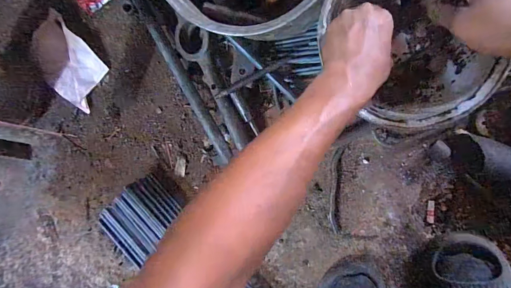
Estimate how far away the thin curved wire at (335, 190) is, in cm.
47.9
